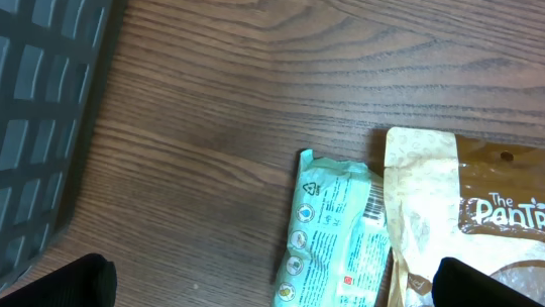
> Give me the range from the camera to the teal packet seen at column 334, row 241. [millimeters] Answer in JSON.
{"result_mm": 226}
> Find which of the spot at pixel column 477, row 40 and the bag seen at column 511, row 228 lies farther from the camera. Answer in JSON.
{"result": "spot at pixel column 477, row 40"}
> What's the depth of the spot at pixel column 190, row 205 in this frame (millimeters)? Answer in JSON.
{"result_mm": 256}
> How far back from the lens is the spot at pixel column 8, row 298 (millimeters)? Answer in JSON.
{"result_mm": 66}
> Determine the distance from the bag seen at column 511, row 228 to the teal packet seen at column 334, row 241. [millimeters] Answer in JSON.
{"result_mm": 104}
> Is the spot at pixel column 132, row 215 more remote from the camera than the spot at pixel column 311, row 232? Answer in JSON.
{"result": true}
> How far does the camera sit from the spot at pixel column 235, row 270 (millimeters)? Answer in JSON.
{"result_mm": 258}
